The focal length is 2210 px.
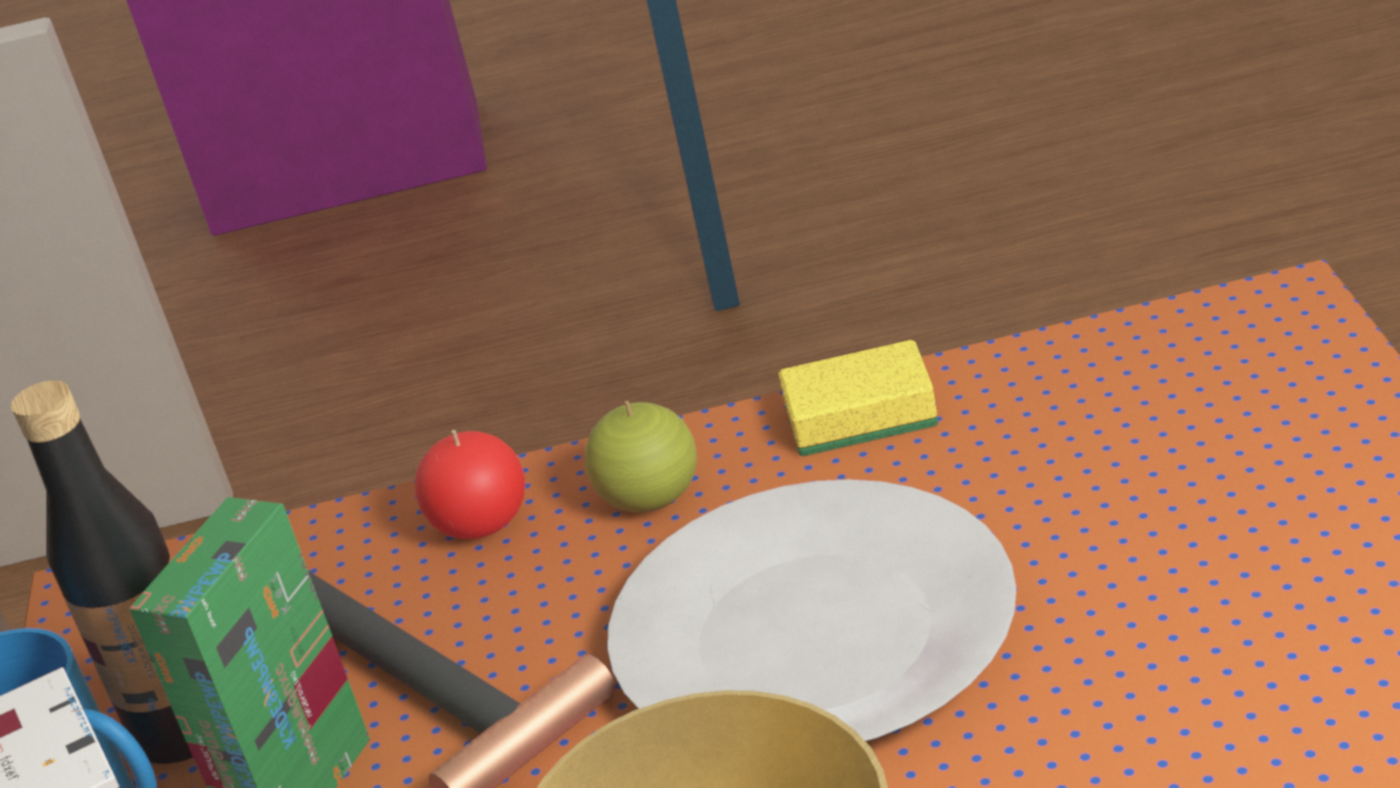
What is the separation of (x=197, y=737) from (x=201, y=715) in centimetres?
1.9

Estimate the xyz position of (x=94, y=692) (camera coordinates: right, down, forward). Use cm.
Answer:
(-35.5, 17.5, 129.4)

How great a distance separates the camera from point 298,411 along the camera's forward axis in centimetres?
313.2

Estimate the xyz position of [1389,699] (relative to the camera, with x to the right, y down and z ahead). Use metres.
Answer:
(0.343, 0.152, 1.097)

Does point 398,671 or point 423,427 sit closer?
point 398,671

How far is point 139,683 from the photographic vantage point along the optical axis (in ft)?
3.922

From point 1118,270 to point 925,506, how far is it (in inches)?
72.59

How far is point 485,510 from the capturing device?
1314 mm

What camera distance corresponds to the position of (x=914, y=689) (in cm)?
115.0

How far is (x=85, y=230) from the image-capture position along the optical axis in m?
2.701

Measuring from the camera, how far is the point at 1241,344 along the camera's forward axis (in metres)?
1.364

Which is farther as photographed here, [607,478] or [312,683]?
[607,478]

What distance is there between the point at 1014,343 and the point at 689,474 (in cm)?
24.1

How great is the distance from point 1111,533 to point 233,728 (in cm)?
49.2

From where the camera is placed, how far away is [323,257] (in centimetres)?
349.0

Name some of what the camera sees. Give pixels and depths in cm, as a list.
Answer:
- sponge [858,398]: 134.1 cm
- plate [819,603]: 123.2 cm

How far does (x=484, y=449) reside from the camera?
52.01 inches

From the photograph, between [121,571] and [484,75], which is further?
[484,75]
